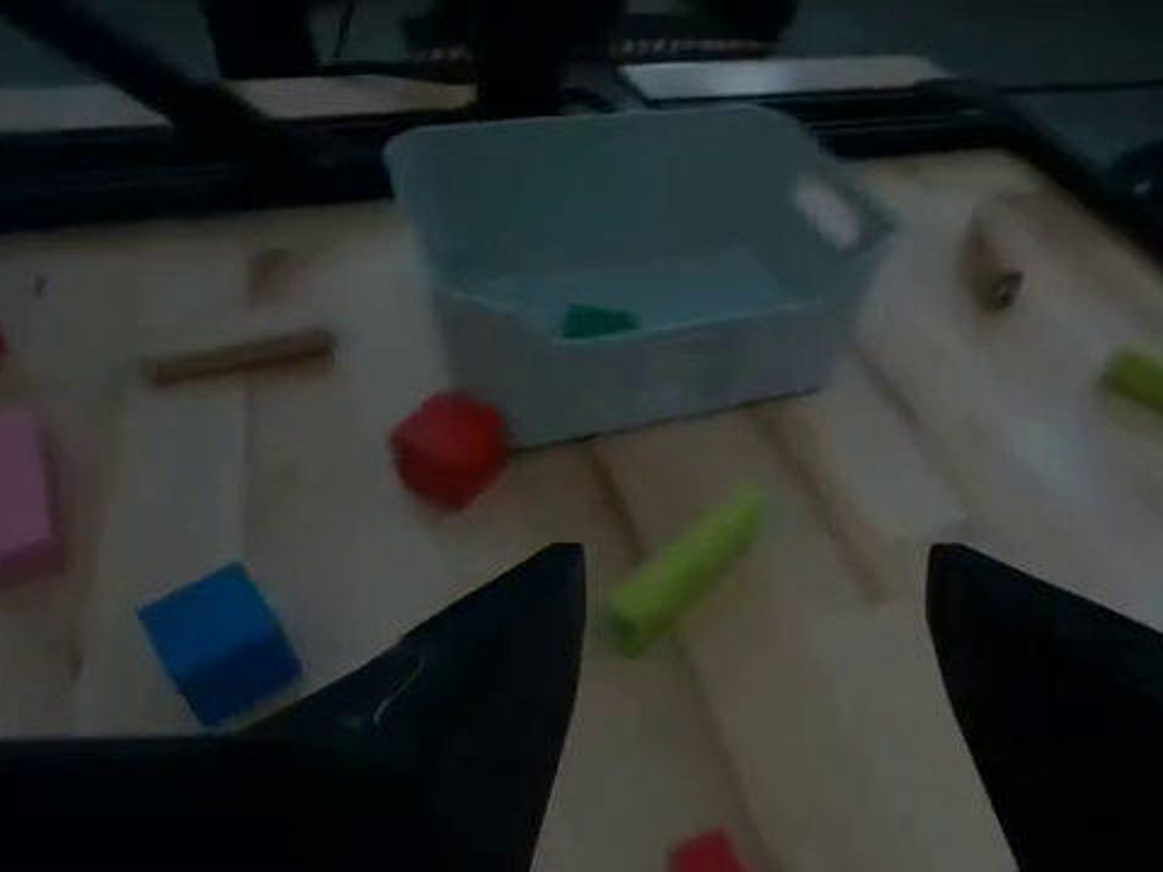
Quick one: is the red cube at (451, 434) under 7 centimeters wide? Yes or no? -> Yes
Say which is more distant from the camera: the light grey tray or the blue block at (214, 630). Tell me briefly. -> I'd go with the light grey tray.
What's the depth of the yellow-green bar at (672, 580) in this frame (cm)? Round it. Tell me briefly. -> I'd say 26 centimeters.
